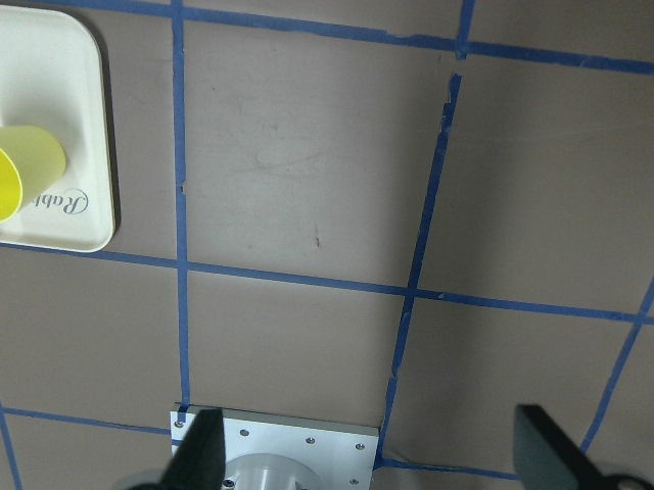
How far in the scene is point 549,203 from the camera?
17.68 inches

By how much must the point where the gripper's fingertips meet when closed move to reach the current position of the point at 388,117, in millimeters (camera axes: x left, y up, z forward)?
(-40, 173, 263)

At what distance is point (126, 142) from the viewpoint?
445 millimetres

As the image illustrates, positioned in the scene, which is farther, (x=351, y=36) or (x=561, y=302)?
(x=561, y=302)

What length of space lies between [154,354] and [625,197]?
0.520m

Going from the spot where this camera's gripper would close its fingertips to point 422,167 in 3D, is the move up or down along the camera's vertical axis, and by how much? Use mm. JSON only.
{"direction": "up", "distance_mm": 131}

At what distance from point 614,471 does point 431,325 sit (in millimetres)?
321

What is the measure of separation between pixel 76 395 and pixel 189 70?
0.420m

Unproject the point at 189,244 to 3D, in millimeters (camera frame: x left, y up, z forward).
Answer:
(144, 2, 486)

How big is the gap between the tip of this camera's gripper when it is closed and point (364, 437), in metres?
0.444

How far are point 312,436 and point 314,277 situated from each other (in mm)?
213

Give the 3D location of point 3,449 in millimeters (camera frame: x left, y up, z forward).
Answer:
(433, -270, 625)

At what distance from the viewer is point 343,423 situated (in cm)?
57.6

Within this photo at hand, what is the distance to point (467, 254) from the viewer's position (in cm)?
47.5

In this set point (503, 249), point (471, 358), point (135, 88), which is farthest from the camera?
point (471, 358)

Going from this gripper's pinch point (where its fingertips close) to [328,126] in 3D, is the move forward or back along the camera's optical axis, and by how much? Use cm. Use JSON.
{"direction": "forward", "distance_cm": 26.9}

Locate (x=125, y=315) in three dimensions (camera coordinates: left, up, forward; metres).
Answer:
(0.228, -0.077, 0.527)

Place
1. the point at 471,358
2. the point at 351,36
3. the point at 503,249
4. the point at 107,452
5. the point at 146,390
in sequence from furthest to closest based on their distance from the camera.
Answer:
the point at 107,452 → the point at 146,390 → the point at 471,358 → the point at 503,249 → the point at 351,36

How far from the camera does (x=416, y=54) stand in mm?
400

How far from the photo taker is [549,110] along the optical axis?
0.414 m

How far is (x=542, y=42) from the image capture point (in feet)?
1.284

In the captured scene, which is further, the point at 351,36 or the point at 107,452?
the point at 107,452

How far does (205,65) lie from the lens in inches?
16.25

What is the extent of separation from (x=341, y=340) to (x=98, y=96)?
341mm

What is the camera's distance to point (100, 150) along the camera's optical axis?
0.446 m

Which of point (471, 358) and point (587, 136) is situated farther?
point (471, 358)

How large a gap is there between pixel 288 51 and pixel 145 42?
0.124m
